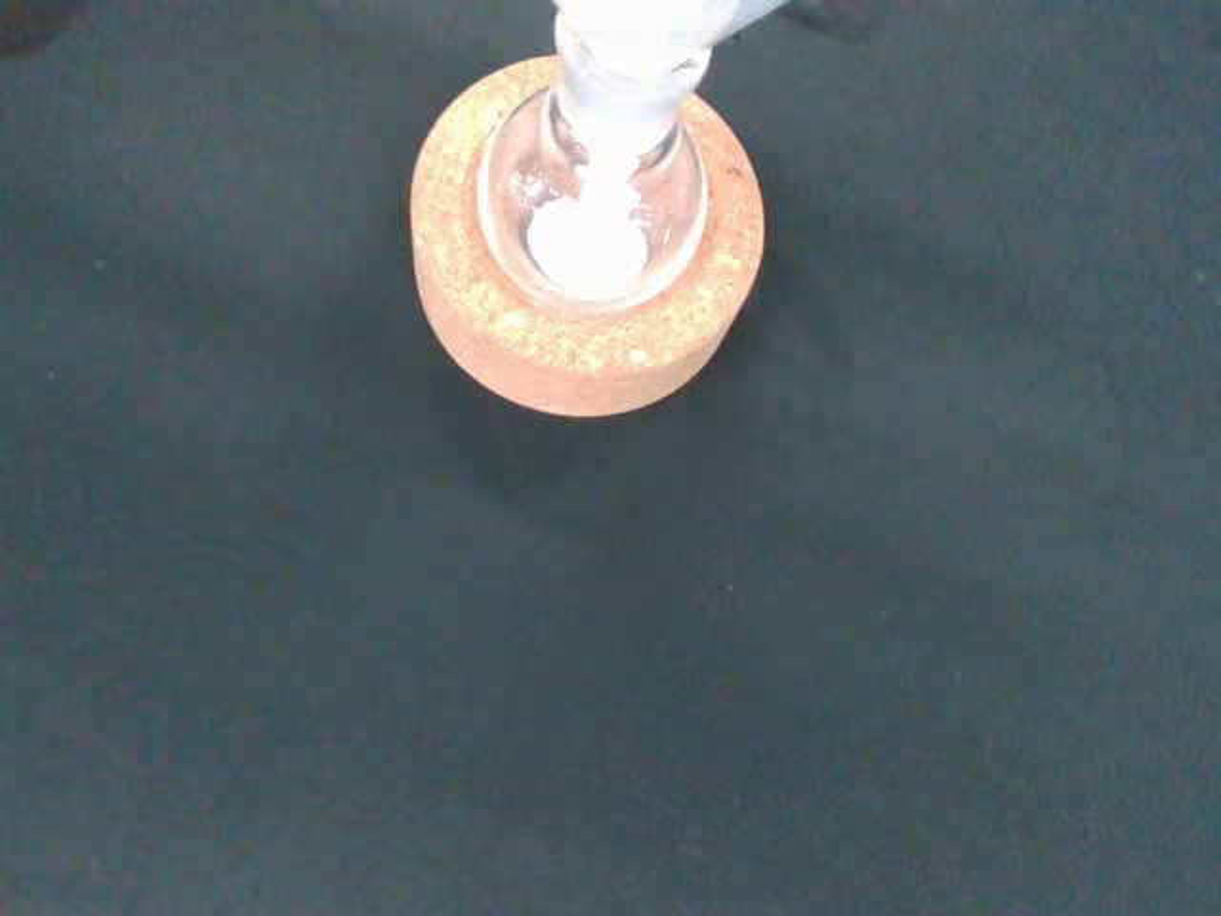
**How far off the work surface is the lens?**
25.5cm

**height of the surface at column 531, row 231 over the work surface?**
3.8cm

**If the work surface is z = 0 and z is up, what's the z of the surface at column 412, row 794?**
0.0cm

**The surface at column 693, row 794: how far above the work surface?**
0.0cm

